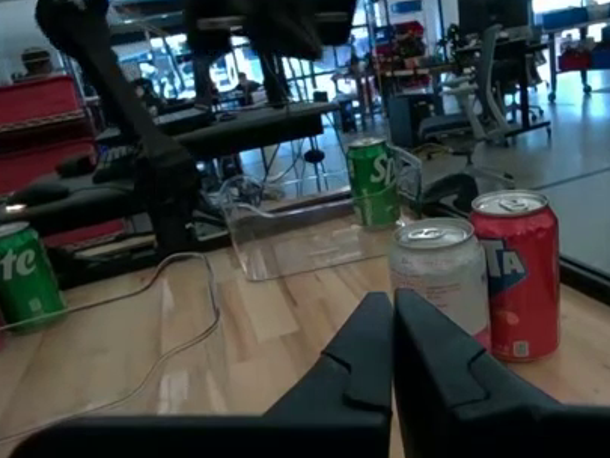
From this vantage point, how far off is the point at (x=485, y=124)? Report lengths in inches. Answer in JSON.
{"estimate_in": 151.2}

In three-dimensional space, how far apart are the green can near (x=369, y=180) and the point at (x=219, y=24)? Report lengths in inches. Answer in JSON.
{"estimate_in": 11.6}

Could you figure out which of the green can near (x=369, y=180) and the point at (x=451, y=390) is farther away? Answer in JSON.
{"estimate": "green can near (x=369, y=180)"}

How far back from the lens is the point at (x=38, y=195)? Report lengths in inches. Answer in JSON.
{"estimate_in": 41.5}

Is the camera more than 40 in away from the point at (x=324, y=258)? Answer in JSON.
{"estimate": false}

